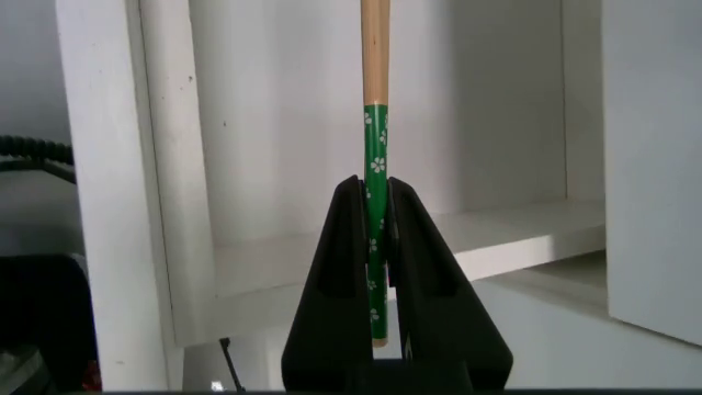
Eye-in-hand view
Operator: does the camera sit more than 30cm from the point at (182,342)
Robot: No
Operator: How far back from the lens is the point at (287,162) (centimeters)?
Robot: Approximately 29.0cm.
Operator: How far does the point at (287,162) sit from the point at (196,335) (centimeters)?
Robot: approx 17.1cm
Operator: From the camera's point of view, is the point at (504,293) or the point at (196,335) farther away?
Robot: The point at (504,293), by depth.
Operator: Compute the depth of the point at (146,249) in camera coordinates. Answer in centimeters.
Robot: About 11.4cm.
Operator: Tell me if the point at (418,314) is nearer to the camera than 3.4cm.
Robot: No
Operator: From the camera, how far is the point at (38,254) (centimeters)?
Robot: The camera is 34.0cm from the point at (38,254).
